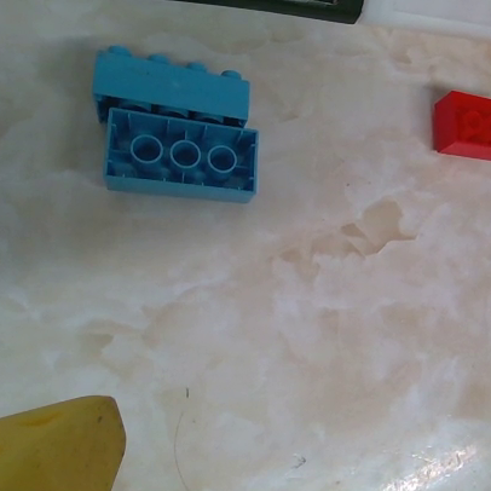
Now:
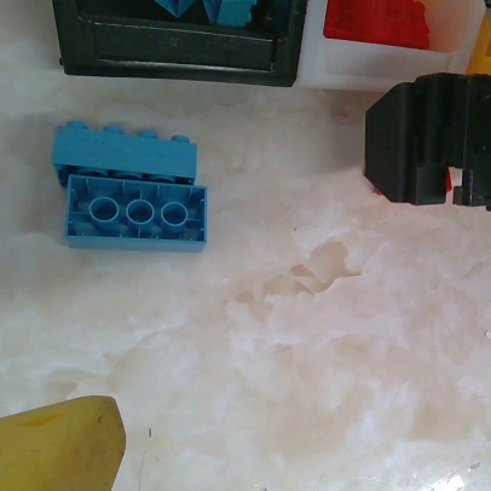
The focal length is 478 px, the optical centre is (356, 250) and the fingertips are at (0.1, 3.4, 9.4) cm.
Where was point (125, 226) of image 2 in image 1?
[167, 170]
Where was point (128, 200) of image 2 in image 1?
[173, 141]
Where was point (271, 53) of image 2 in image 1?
out of view
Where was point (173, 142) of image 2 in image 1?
[224, 77]
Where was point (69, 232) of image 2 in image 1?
[108, 172]
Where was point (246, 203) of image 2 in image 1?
[297, 153]
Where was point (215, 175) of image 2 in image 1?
[266, 120]
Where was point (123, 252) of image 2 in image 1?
[166, 198]
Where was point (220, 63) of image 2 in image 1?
out of view
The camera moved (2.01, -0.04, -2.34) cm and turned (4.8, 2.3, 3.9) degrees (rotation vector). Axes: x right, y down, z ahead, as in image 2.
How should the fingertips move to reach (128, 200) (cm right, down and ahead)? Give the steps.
Same point in image 1: (173, 141)
Lens distortion: small
Corrected for the turn = (173, 141) rotated by (-4.8, -2.3, -3.9) degrees = (148, 194)
Parallax in x = 148 - 128 = 20 px
Pixels from centre = 148 - 356 = -208 px
Depth = (focal length × move right - pixels from centre × move ahead) / parallax = (478 × 2.01 - (-208) × (-2.34)) / 20 = (960.78 - 486.72) / 20 = 474.06 / 20 = 23.7 cm
Right of the camera = (x - centre x) × depth / focal length = (128 - 356) × 23.7 / 478 = -11.3 cm
Down from the camera = (y - centre y) × depth / focal length = (200 - 250) × 23.7 / 478 = -2.5 cm
Offset = (right, down, depth) - fingertips = (-11.3, -2.5, 23.7) - (0.1, 3.4, 9.4) = (-11.4, -5.9, 14.3) cm
Is that point where the fingertips would close? no
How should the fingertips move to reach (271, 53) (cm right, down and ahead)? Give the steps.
Same point in image 1: out of view, so can't triangulate
Estimated depth ≈ 26.7 cm
Right of the camera = (x - centre x) × depth / focal length = (271 - 356) × 26.7 / 478 = -4.7 cm
Down from the camera = (y - centre y) × depth / focal length = (53 - 250) × 26.7 / 478 = -11.0 cm
Offset = (right, down, depth) - fingertips = (-4.7, -11.0, 26.7) - (0.1, 3.4, 9.4) = (-4.8, -14.4, 17.3) cm
Is that point where the fingertips would close? no
